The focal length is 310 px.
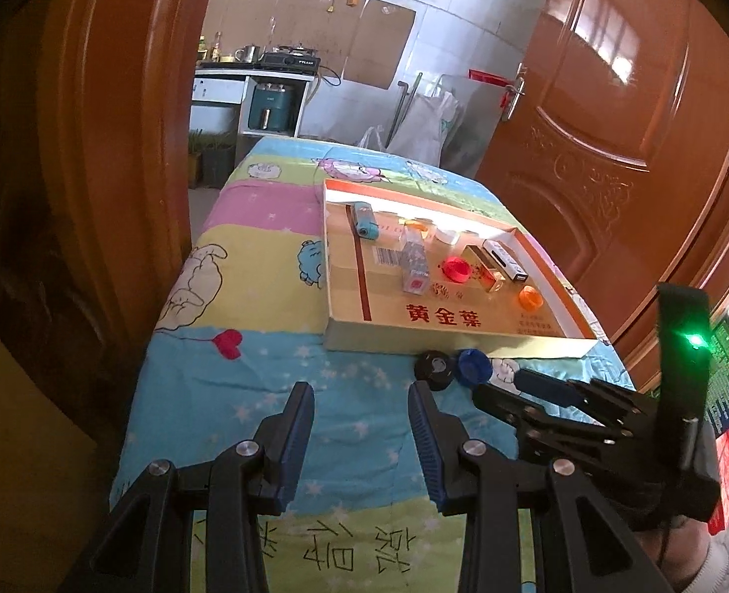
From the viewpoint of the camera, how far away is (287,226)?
0.307 metres

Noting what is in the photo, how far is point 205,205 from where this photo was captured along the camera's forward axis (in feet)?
4.783

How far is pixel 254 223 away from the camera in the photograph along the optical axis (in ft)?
0.967

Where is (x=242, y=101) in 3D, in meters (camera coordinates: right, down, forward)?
(-0.640, -1.040, 1.279)

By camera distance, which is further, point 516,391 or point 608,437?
point 516,391

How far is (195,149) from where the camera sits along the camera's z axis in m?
1.470

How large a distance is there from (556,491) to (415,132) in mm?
1632

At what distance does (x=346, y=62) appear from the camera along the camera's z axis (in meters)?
1.569

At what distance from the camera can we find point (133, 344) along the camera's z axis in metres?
0.158

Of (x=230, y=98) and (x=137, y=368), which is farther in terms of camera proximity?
(x=230, y=98)

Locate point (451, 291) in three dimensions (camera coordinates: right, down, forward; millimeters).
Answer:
(87, -5, 295)

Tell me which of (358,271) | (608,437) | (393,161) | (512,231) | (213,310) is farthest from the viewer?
(393,161)

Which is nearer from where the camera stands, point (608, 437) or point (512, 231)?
point (608, 437)

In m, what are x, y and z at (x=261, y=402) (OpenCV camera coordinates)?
(-0.061, 0.062, 0.165)

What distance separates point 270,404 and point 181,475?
0.104 m

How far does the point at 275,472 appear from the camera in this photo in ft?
0.223

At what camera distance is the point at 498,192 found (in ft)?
3.222

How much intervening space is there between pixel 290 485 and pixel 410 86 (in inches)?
89.51

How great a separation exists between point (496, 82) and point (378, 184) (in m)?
1.432

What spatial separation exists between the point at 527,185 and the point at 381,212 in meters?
0.726

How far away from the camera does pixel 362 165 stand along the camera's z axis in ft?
1.740

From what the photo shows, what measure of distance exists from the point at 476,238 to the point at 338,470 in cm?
36.8

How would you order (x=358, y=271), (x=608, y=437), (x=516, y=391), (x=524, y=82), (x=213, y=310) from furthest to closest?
1. (x=524, y=82)
2. (x=358, y=271)
3. (x=516, y=391)
4. (x=213, y=310)
5. (x=608, y=437)
